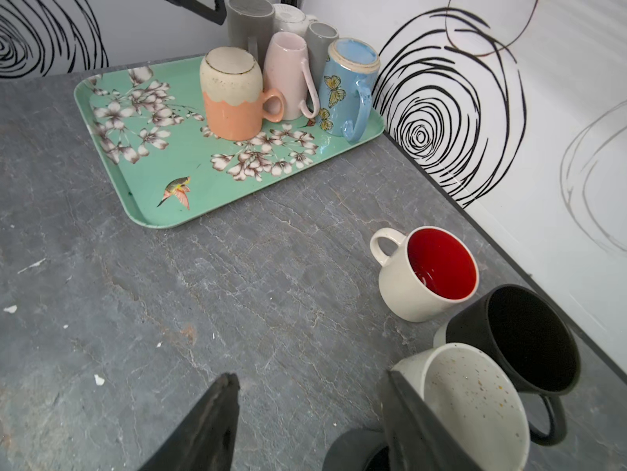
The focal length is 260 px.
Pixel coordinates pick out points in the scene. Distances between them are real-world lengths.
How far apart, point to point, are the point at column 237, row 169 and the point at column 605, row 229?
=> 499 mm
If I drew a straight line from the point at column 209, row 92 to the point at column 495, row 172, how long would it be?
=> 446 mm
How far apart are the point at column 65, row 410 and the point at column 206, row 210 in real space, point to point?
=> 221 mm
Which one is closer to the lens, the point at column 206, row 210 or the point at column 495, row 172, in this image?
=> the point at column 206, row 210
